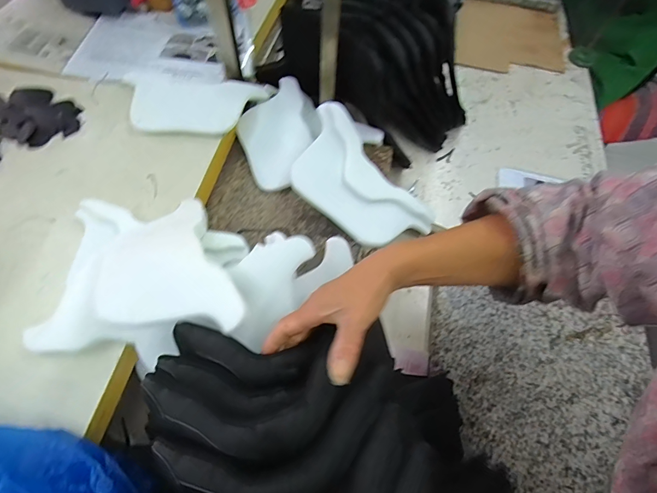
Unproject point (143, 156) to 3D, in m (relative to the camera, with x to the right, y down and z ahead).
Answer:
(-0.289, -0.141, 0.570)

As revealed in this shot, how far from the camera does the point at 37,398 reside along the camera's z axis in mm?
405

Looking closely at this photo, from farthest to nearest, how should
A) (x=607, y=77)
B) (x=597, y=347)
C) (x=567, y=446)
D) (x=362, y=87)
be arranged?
(x=607, y=77) → (x=362, y=87) → (x=597, y=347) → (x=567, y=446)

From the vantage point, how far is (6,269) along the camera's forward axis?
0.47m

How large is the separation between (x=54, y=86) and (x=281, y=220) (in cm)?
47.9

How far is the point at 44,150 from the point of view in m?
0.57

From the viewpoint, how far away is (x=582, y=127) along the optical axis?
74.1cm

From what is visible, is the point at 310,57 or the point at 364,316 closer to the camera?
the point at 364,316

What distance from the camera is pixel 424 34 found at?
0.59 m

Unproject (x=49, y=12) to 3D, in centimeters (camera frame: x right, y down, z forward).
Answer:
(-56.5, -47.3, 74.1)

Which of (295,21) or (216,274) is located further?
(295,21)

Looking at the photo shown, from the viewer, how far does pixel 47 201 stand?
1.719 feet

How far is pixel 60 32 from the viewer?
73.0 cm

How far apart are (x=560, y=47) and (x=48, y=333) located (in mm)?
1104

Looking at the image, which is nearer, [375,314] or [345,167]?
[375,314]

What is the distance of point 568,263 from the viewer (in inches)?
12.00

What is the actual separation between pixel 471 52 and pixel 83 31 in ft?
2.72

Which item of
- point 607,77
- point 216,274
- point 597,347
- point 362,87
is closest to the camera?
point 216,274

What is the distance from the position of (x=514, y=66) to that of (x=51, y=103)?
92.0cm

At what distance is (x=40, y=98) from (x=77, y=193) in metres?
0.23

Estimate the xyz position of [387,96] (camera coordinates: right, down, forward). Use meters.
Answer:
(0.093, -0.238, 0.579)

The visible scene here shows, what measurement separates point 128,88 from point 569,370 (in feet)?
2.65

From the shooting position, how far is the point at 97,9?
0.74 m
